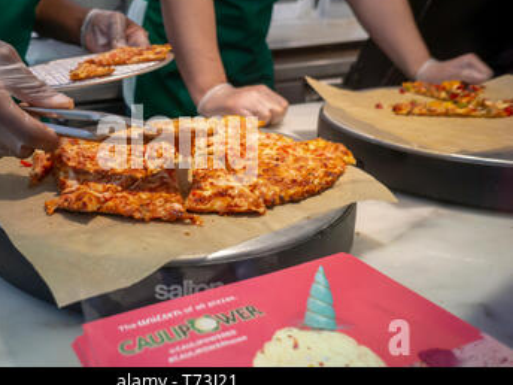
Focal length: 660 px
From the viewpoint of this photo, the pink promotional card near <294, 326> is 18.5 inches away.
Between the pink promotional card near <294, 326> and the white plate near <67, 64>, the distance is 24.4 inches.
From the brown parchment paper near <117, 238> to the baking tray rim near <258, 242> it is 4.8 inches.
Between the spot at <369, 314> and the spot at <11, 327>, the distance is 10.9 inches.
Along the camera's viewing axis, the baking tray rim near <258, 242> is 21.5 inches out.
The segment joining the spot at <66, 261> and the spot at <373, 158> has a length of 15.6 inches.
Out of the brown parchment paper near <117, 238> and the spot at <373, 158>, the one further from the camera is the spot at <373, 158>.
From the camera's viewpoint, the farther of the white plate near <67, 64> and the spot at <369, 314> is the white plate near <67, 64>.
